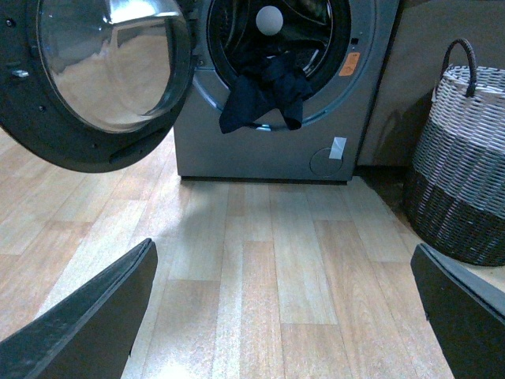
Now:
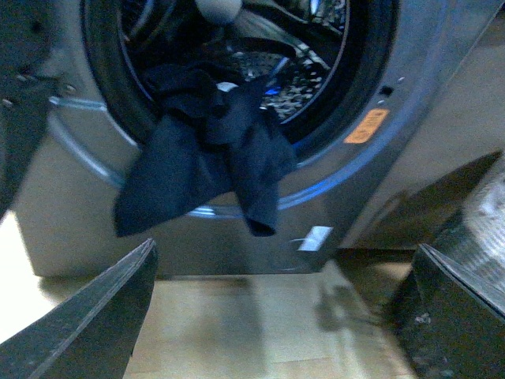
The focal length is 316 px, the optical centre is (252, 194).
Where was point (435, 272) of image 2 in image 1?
on the gripper
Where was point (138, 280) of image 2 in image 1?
on the gripper
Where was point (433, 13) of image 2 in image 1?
out of view
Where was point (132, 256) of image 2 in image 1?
on the gripper
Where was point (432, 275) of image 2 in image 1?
on the gripper
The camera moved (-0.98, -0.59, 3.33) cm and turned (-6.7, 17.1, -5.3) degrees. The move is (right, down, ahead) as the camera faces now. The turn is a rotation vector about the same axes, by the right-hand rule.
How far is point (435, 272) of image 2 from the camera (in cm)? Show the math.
Match in image 1: it moves with the camera, so can't triangulate
Depth by eye ≈ 8.8 cm
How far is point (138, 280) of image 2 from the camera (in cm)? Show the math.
Match in image 1: it moves with the camera, so can't triangulate
Depth by eye ≈ 8.4 cm
